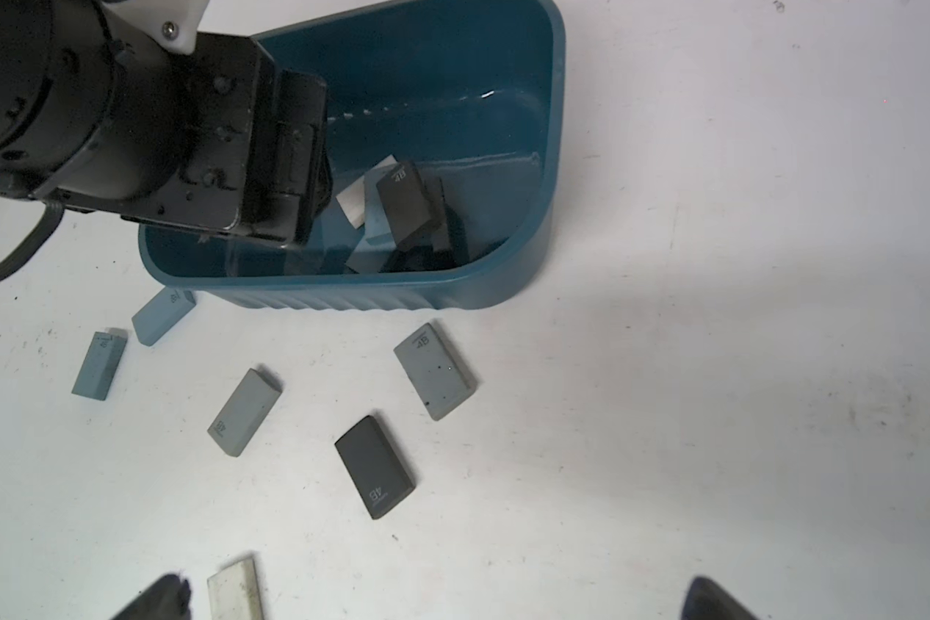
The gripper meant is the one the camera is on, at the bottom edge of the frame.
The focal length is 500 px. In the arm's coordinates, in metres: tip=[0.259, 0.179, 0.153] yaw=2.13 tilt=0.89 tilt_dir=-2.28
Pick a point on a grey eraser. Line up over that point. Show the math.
Grey eraser: at (237, 422)
Where the gripper would land: (540, 564)
Gap right in the picture ≈ -0.173 m
Gap up in the picture ≈ 0.069 m
Picture right, in the arm's axes = (cos(yaw), sin(yaw)) = (cos(2.13), sin(2.13)) = (-0.531, 0.848)
Picture up, in the arm's axes = (-sin(yaw), cos(yaw)) = (-0.848, -0.531)
Move = gap right * picture right + gap up * picture up = -0.173 * (-0.531, 0.848) + 0.069 * (-0.848, -0.531) = (0.033, -0.183) m
Target = tip + move = (0.259, 0.179) + (0.033, -0.183) = (0.292, -0.004) m
Distance to move = sqrt(0.033^2 + (-0.183)^2) = 0.186 m
Lined up before the move (within 0.02 m)? 0.186 >= 0.02, so no
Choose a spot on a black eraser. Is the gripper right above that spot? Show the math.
Black eraser: at (384, 483)
Where the gripper would land: (540, 564)
Gap right in the picture ≈ -0.074 m
Gap up in the picture ≈ 0.034 m
Picture right, in the arm's axes = (cos(yaw), sin(yaw)) = (cos(2.13), sin(2.13)) = (-0.531, 0.848)
Picture up, in the arm's axes = (-sin(yaw), cos(yaw)) = (-0.848, -0.531)
Move = gap right * picture right + gap up * picture up = -0.074 * (-0.531, 0.848) + 0.034 * (-0.848, -0.531) = (0.010, -0.081) m
Target = tip + move = (0.259, 0.179) + (0.010, -0.081) = (0.269, 0.098) m
Distance to move = sqrt(0.010^2 + (-0.081)^2) = 0.082 m
Lined up (within 0.02 m)? 0.082 >= 0.02, so no
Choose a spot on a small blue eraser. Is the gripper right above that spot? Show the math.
Small blue eraser: at (105, 352)
Where the gripper would land: (540, 564)
Gap right in the picture ≈ -0.298 m
Gap up in the picture ≈ 0.123 m
Picture right, in the arm's axes = (cos(yaw), sin(yaw)) = (cos(2.13), sin(2.13)) = (-0.531, 0.848)
Picture up, in the arm's axes = (-sin(yaw), cos(yaw)) = (-0.848, -0.531)
Move = gap right * picture right + gap up * picture up = -0.298 * (-0.531, 0.848) + 0.123 * (-0.848, -0.531) = (0.054, -0.318) m
Target = tip + move = (0.259, 0.179) + (0.054, -0.318) = (0.313, -0.139) m
Distance to move = sqrt(0.054^2 + (-0.318)^2) = 0.323 m
Lined up (within 0.02 m)? 0.323 >= 0.02, so no
